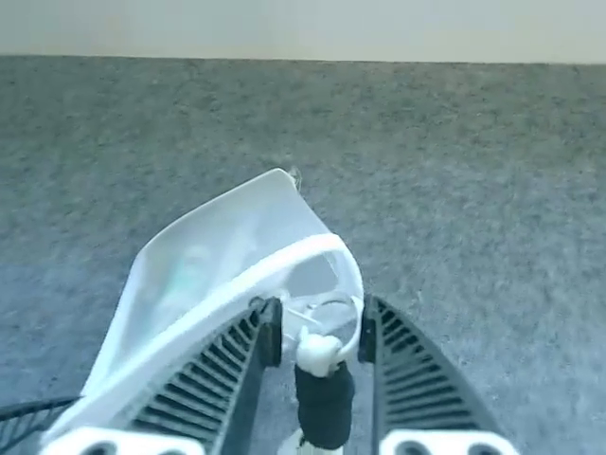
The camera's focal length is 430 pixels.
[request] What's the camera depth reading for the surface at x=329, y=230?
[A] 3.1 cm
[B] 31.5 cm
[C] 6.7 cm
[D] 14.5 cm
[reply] B
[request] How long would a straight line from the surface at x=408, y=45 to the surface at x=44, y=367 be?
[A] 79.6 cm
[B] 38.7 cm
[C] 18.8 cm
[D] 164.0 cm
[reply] B
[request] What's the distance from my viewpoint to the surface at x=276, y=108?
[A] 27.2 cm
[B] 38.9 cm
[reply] B
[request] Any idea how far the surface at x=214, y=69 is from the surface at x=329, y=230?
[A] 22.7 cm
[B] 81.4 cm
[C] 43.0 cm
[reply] A
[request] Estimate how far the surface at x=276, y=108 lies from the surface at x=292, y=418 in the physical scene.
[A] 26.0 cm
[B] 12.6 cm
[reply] A
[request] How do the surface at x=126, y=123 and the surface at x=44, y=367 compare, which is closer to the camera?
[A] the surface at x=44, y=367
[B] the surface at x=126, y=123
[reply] A
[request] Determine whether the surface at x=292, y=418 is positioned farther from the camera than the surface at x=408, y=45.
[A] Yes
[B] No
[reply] B
